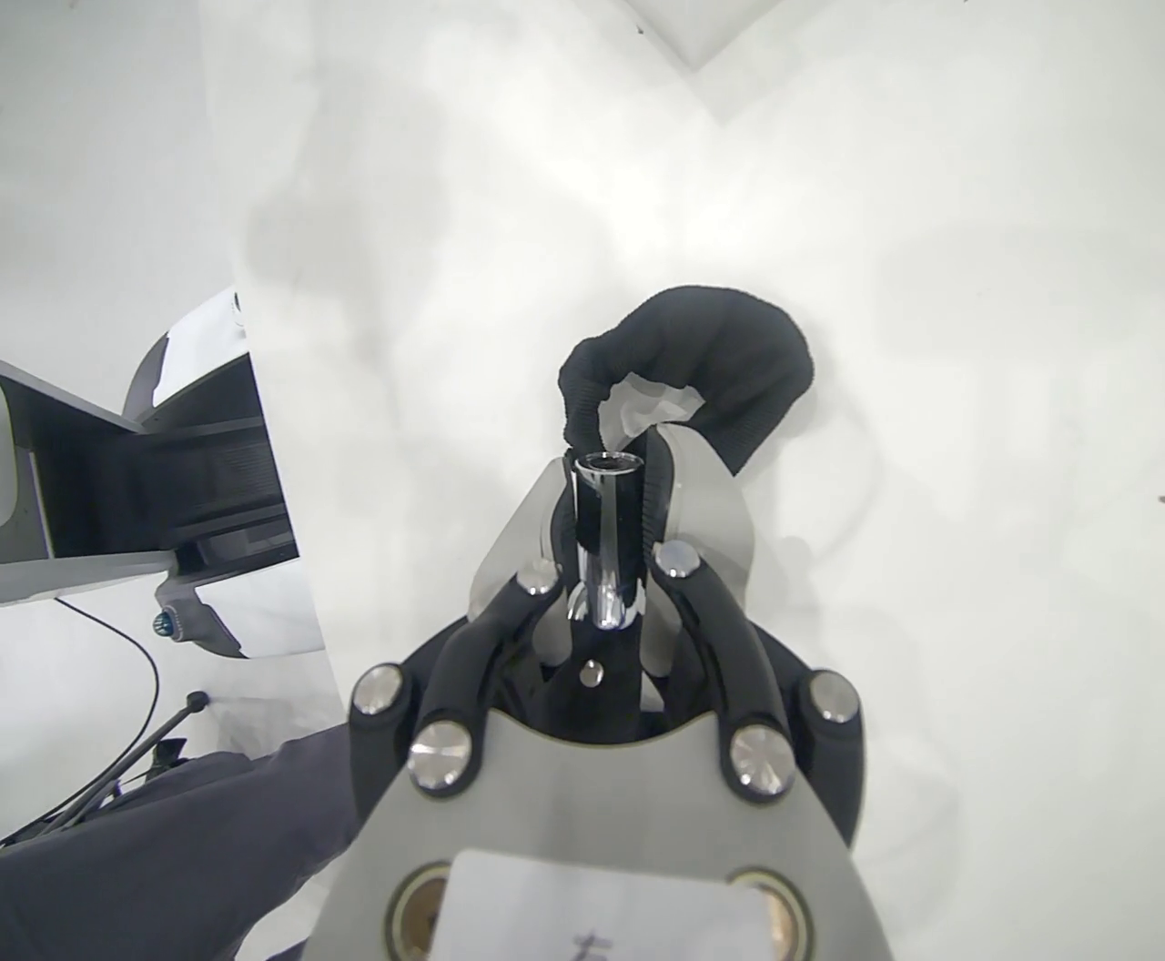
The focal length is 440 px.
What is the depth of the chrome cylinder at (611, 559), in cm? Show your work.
Actual size: about 4.6 cm
Edge pixels: (608, 452), (613, 629)
Size in pixels = sqrt((613 - 608)^2 + (629 - 452)^2) = 177 px
Distance = focal length * actual size / size in pixels = 440 * 4.6 / 177 = 11.4 cm
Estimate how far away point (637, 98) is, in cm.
15.2
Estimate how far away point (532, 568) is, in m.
0.087
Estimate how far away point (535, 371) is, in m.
0.168
